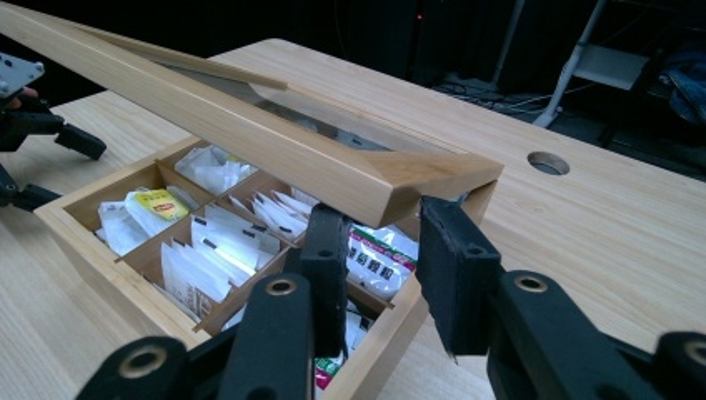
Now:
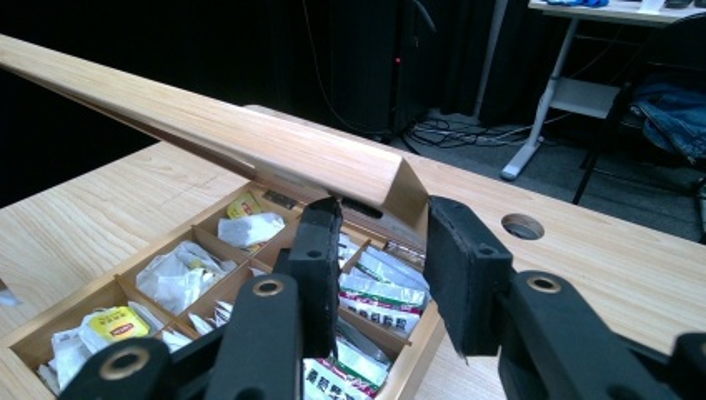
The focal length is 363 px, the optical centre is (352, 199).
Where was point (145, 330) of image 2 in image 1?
[185, 211]
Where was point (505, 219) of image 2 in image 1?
[531, 156]
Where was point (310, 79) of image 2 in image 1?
[328, 30]
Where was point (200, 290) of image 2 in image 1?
[238, 178]
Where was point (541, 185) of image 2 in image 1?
hidden
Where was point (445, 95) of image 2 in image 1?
[464, 59]
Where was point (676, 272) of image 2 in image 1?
[701, 212]
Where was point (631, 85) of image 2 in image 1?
[663, 53]
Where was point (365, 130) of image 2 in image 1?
hidden
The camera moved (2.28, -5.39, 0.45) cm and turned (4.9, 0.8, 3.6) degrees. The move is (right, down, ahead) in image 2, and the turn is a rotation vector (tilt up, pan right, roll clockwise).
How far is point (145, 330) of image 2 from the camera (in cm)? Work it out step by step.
In image 1: (185, 211)
Lens distortion: small
With the camera's turn undone = (185, 211) rotated by (-4.9, -0.8, -3.6) degrees = (180, 253)
Parallax in y = 253 - 330 = -77 px
Pixels from centre = 253 - 199 = 54 px
Depth = (focal length * move down - pixels from centre * move ahead) / parallax = (363 * (-5.39) - 54 * 0.45) / (-77) = (-1956.57 - 24.3) / (-77) = -1980.87 / (-77) = 25.7 cm
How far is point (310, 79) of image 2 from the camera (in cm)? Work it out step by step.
In image 1: (328, 30)
Lens distortion: small
With the camera's turn undone = (328, 30) rotated by (-4.9, -0.8, -3.6) degrees = (315, 68)
Parallax in y = 68 - 79 = -11 px
Pixels from centre = 68 - 199 = -131 px
Depth = (focal length * move down - pixels from centre * move ahead) / parallax = (363 * (-5.39) - (-131) * 0.45) / (-11) = (-1956.57 - (-58.95)) / (-11) = -1897.62 / (-11) = 172.5 cm
